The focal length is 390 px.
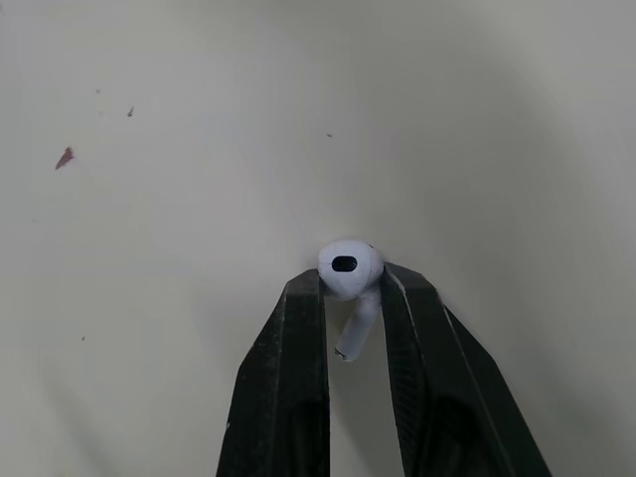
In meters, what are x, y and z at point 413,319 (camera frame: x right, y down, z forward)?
(0.017, 0.015, 0.072)

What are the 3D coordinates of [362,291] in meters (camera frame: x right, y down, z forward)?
(0.010, 0.013, 0.095)

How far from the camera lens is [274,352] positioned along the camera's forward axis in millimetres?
69

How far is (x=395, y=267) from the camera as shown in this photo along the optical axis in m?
0.095

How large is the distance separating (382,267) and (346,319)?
16mm

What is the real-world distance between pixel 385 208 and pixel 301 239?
0.024m

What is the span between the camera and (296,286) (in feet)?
0.275

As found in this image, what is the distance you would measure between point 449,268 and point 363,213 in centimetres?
2.8

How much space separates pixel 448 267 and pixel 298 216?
0.043m

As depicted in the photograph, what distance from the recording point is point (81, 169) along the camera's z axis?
12.0cm

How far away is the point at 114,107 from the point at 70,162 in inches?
0.88

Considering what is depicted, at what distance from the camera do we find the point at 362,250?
0.315 ft

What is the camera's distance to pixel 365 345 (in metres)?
0.099

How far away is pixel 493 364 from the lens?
0.214 feet

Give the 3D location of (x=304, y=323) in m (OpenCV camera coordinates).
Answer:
(-0.003, 0.016, 0.073)

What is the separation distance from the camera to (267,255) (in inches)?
4.24

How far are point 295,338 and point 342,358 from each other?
0.109 ft

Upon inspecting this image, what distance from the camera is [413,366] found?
0.068 metres
